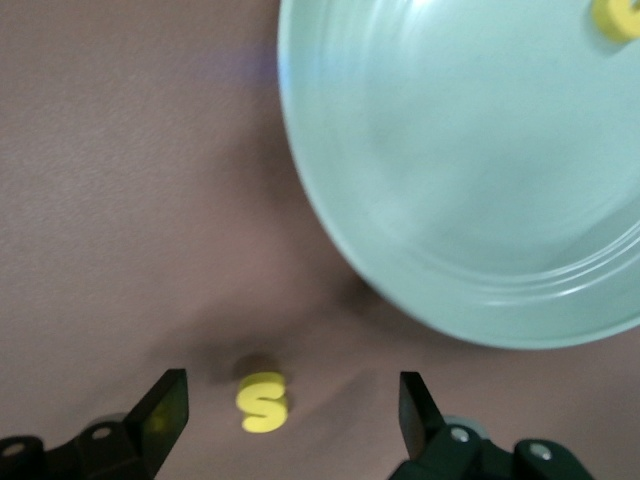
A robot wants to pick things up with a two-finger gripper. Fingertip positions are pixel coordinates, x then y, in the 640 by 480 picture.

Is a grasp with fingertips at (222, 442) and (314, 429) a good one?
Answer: No

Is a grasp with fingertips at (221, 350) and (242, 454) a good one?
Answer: No

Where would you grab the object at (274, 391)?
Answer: [[215, 405], [310, 392]]

